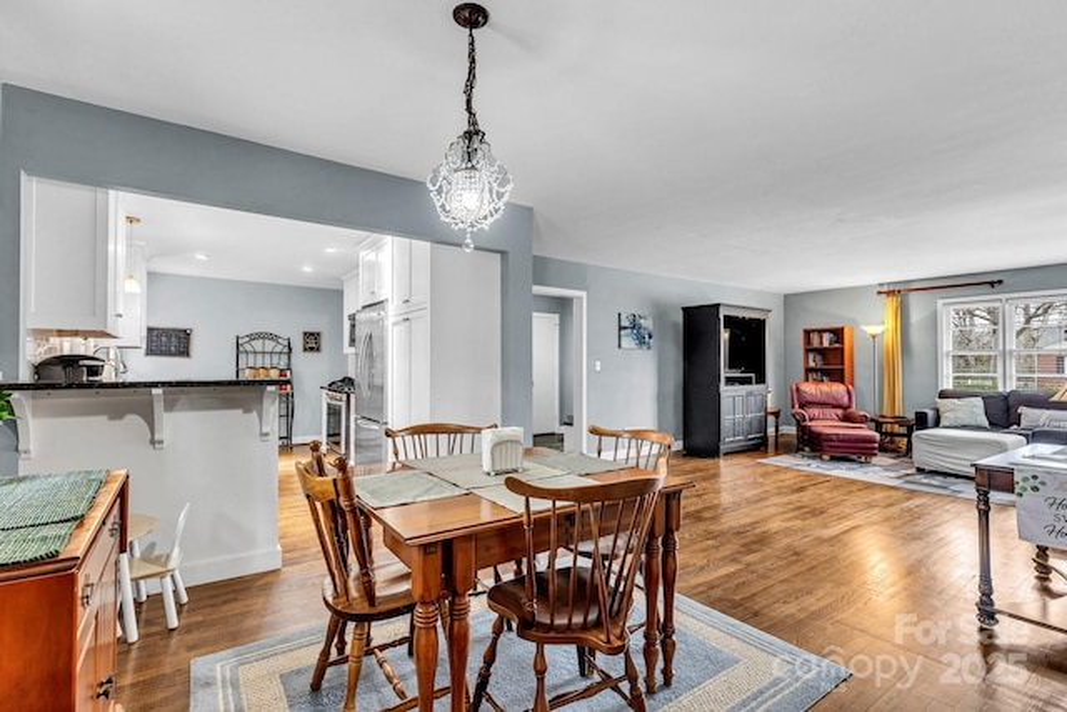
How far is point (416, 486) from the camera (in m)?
1.795
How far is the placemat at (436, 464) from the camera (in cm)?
221.8
